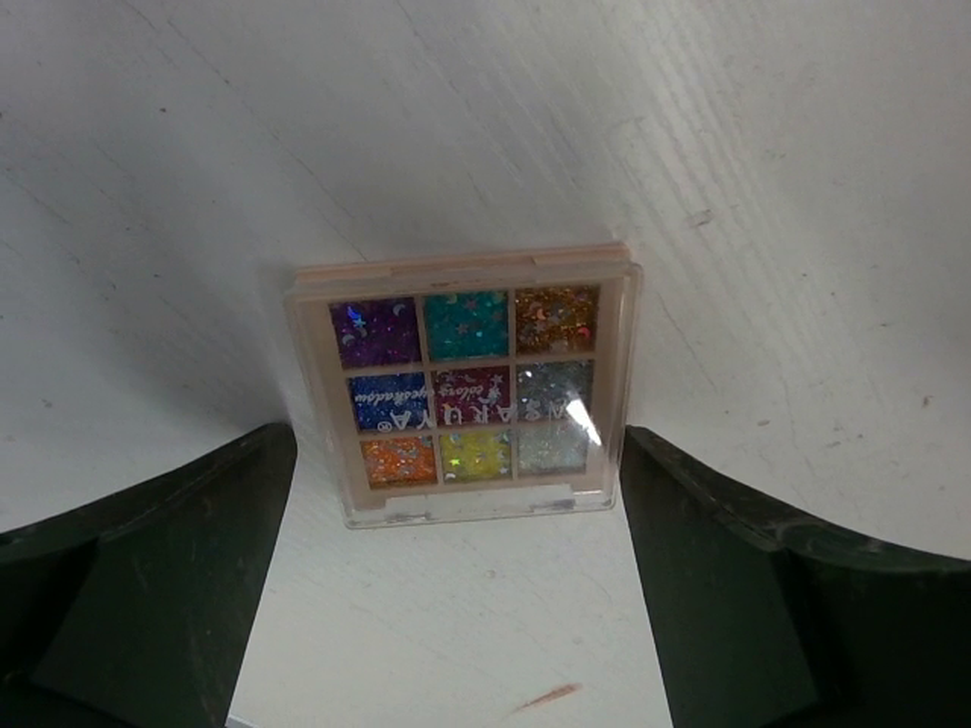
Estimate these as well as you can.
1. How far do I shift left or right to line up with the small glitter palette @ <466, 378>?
Right 4 mm
